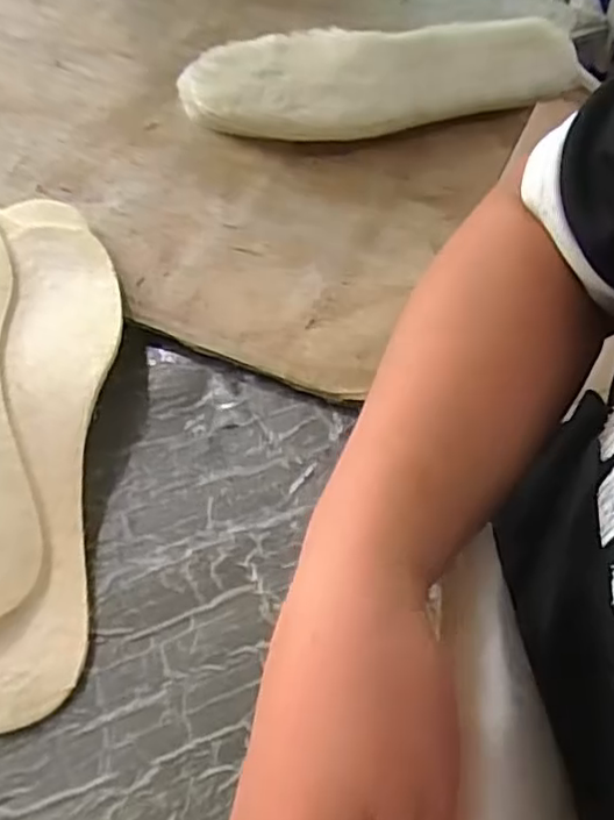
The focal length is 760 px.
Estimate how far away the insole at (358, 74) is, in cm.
57.0
